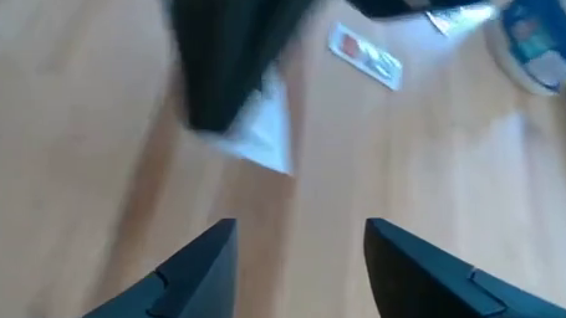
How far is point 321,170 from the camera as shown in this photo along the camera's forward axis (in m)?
0.253

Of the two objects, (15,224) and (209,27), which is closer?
(209,27)

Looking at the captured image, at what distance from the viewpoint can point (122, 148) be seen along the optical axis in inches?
7.75

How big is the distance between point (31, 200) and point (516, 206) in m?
0.346

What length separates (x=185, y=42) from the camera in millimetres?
108

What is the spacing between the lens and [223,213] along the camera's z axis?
8.29 inches

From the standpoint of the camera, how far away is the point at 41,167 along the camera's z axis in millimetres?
176

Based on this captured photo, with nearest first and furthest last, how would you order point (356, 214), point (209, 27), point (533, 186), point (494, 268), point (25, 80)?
point (209, 27), point (25, 80), point (356, 214), point (494, 268), point (533, 186)

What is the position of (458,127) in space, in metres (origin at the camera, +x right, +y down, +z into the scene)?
(0.145, -0.026, 0.340)

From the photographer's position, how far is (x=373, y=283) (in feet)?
0.323

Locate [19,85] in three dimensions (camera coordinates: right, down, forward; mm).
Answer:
(-125, -35, 184)

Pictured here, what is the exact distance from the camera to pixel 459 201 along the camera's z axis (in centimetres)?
30.6

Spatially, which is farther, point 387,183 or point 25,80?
point 387,183

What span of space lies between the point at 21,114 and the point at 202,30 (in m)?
0.128

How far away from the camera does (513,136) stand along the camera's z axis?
37.5 cm

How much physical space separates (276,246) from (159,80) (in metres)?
0.112

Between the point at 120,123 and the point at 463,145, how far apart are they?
0.265 meters

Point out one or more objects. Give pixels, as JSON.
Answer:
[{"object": "held packet", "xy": [264, 131]}]
